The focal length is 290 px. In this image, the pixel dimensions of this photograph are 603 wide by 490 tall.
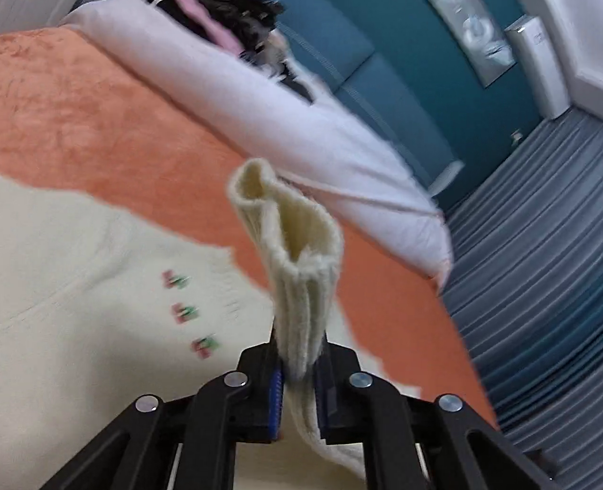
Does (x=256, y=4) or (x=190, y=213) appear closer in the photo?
(x=190, y=213)

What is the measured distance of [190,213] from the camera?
13.34 inches

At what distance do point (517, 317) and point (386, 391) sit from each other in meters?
1.697

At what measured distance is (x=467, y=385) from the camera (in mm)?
777

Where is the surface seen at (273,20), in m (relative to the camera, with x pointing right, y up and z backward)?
(-0.090, 0.734, -0.744)

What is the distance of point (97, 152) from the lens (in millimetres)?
265

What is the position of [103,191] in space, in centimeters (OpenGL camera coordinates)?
(-20.2, 5.5, -24.5)

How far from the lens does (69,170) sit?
21.7cm

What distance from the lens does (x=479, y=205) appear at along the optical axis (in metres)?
1.856

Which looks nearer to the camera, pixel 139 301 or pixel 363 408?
pixel 363 408

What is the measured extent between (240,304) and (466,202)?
7.153 ft

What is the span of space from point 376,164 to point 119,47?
0.793 m

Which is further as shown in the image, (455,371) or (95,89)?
(455,371)

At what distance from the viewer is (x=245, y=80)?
530mm

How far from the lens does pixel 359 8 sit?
1.126 m

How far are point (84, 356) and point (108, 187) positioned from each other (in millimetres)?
188

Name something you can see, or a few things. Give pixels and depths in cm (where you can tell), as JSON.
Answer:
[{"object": "small cream knit sweater", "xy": [42, 299]}, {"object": "orange bedspread", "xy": [61, 128], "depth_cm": 23.1}, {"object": "ribbed sleeve cuff", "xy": [294, 242]}, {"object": "white duvet", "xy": [280, 100], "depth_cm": 59.1}]

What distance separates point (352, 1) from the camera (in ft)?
3.601
